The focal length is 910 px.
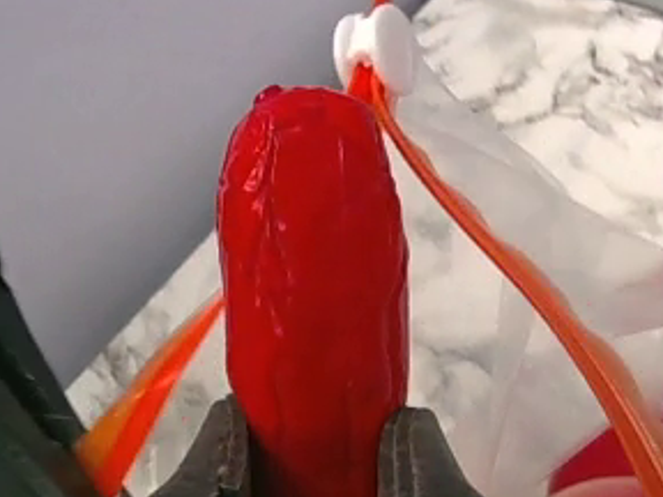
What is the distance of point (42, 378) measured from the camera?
16.4 cm

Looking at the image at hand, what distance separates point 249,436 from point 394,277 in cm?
3.1

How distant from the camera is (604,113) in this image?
46.8 cm

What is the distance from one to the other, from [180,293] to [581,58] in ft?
0.93

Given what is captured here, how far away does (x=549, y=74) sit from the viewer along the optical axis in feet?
1.67

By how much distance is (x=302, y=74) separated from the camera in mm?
629

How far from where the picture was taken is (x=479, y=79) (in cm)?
54.0

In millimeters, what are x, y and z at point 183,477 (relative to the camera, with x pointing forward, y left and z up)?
(109, 18, -28)

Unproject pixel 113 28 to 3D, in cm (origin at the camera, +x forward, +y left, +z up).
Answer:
(55.5, 12.9, 13.0)

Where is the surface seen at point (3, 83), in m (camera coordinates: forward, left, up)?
(0.539, 0.190, 0.095)

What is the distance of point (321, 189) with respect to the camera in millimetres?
129

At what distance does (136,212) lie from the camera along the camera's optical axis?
2.011ft

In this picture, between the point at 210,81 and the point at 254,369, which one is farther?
the point at 210,81

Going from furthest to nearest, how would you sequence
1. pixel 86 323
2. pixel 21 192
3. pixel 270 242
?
1. pixel 86 323
2. pixel 21 192
3. pixel 270 242

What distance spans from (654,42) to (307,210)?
0.40 m

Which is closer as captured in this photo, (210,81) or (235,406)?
(235,406)

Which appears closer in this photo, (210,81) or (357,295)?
(357,295)

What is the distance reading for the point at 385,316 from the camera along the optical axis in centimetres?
13.1

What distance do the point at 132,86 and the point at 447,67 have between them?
0.20 meters

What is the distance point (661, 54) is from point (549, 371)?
0.19m

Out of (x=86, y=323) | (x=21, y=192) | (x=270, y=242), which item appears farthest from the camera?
(x=86, y=323)

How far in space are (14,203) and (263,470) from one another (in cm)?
49.0

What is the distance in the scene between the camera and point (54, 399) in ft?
0.53
